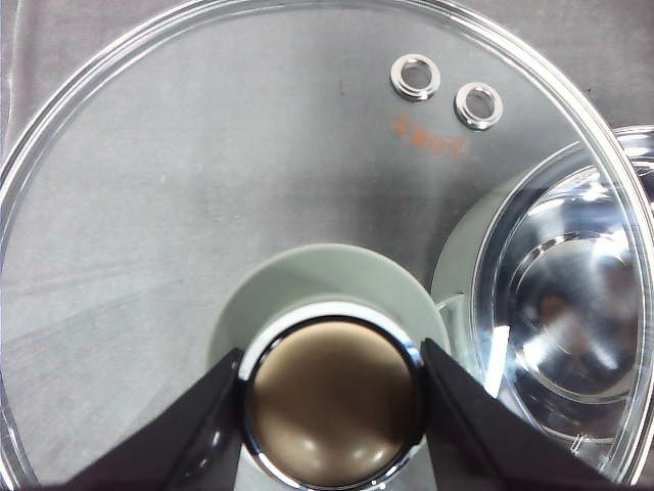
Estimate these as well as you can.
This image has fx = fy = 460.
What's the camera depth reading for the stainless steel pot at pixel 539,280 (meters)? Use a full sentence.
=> The stainless steel pot at pixel 539,280 sits 0.388 metres from the camera.
